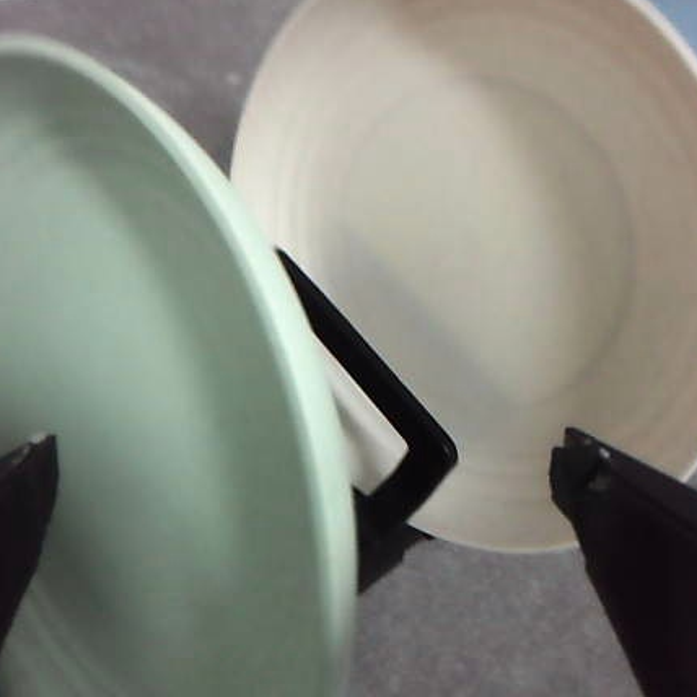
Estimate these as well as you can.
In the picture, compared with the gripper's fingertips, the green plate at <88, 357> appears higher.
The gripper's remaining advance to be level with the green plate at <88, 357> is 6.9 centimeters.
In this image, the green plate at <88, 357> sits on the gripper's left.
